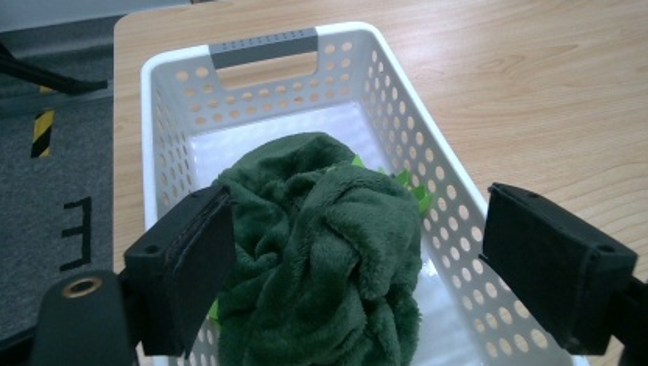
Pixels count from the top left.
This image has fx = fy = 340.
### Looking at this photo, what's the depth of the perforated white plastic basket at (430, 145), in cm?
approximately 21.1 cm

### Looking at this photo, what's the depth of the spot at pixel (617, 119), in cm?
approximately 31.8 cm

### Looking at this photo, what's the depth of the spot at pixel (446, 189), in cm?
approximately 20.5 cm

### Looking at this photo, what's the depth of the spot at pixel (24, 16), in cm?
approximately 116.8 cm

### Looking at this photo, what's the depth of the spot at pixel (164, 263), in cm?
approximately 6.4 cm

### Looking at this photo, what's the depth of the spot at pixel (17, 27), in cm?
approximately 119.1 cm

